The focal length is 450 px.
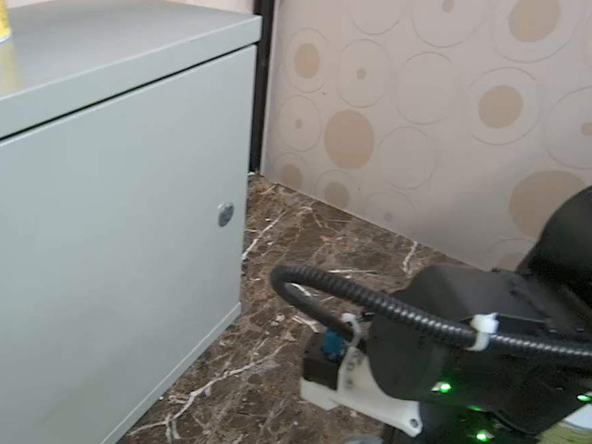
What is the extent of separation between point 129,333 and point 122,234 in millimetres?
103

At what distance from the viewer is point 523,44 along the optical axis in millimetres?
722

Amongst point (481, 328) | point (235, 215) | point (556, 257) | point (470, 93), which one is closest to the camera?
point (481, 328)

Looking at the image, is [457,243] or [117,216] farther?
[457,243]

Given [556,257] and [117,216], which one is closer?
[556,257]

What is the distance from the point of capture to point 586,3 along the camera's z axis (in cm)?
67.4

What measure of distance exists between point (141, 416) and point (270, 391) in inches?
6.01

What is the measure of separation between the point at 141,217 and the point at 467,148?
60.0cm

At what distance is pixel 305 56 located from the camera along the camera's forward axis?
0.90m

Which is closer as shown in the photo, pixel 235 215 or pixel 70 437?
pixel 70 437

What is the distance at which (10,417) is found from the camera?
11.51 inches

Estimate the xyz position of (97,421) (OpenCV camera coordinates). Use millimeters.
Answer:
(-192, 180, 393)

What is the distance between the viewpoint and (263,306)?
0.64 metres

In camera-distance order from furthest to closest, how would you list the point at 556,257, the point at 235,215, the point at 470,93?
the point at 470,93, the point at 235,215, the point at 556,257

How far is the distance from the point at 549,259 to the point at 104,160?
28.2 centimetres

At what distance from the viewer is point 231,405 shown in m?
0.50

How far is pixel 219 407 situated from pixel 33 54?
0.38 meters

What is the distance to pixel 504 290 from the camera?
9.76 inches

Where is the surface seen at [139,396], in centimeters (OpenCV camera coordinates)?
(-16.9, 17.6, 45.0)

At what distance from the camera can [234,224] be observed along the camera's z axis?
20.70 inches

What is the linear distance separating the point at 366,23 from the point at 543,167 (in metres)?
0.35

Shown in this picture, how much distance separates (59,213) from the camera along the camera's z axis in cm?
28.6

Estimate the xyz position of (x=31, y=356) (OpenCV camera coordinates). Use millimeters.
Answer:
(-195, 93, 296)
